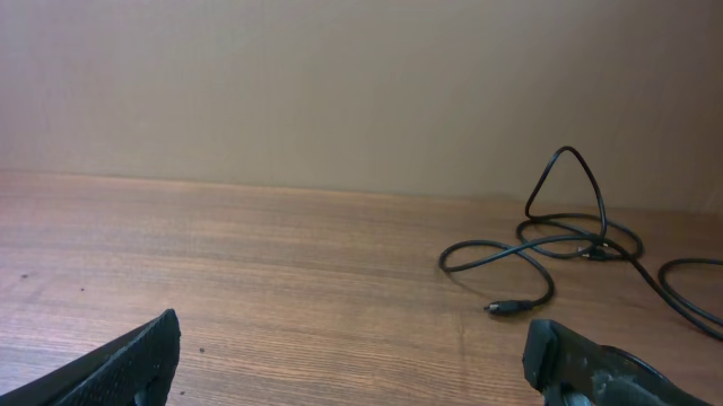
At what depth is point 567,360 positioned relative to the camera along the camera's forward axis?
3.16 inches

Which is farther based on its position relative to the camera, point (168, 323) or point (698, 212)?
point (698, 212)

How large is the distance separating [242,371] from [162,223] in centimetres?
31.4

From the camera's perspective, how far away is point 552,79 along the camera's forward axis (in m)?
0.528

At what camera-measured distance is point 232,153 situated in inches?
25.34

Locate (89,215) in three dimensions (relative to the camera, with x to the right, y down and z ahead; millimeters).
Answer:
(-406, 22, 549)

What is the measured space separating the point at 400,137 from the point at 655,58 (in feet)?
1.199

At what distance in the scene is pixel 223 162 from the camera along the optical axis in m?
0.653

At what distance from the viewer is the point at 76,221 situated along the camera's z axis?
53.0cm

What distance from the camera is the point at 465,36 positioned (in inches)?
20.46

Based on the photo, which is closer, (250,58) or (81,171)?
(250,58)

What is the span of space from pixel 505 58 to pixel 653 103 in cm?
22.3

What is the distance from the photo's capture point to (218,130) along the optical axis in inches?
24.72

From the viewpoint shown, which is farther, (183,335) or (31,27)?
(31,27)

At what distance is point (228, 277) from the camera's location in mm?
418

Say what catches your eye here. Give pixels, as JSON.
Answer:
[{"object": "cable", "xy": [531, 258]}]

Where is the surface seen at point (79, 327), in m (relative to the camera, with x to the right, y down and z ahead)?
(-0.264, 0.120, 0.344)

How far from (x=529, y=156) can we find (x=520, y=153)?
0.049 feet
